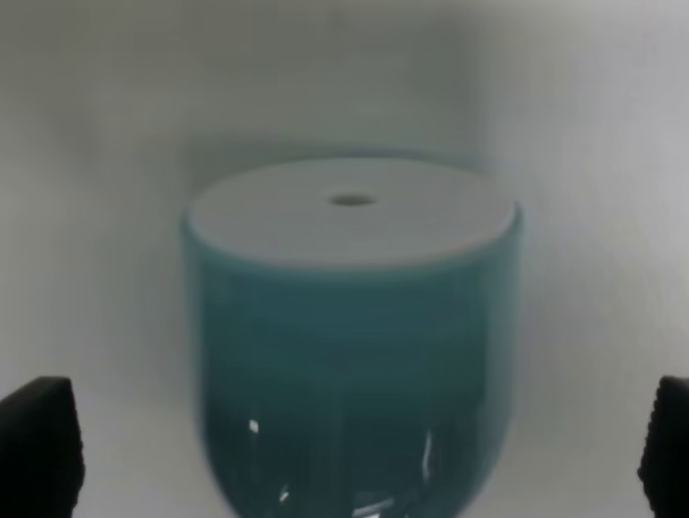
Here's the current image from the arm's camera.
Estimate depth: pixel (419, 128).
6 inches

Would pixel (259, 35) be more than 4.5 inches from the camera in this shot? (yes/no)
Yes

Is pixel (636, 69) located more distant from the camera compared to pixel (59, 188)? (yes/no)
No

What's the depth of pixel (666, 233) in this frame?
6 inches

